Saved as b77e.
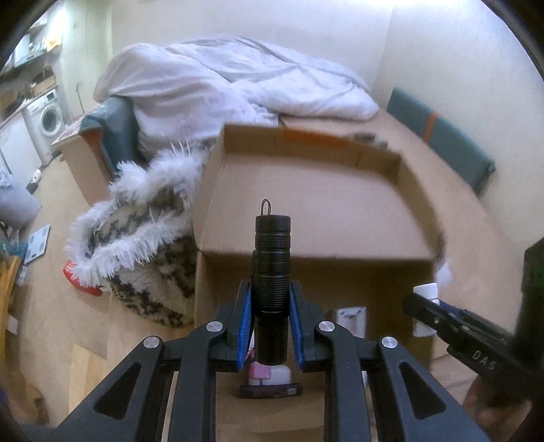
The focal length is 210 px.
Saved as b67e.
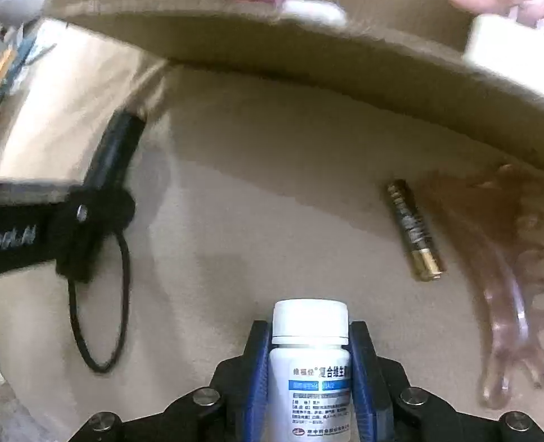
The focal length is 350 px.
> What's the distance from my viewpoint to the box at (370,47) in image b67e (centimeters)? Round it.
7 centimetres
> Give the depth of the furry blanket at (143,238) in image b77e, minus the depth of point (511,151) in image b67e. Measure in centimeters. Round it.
11 centimetres
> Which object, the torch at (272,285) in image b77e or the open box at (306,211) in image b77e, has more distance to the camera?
the open box
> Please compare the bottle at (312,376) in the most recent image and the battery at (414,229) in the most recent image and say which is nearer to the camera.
the bottle
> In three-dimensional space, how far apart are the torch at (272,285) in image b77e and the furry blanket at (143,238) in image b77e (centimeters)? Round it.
20 centimetres
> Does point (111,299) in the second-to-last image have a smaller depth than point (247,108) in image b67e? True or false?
false
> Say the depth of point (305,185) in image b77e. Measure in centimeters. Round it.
25 centimetres
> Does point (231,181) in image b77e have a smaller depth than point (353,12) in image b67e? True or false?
false
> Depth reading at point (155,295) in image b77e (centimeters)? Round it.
23 centimetres
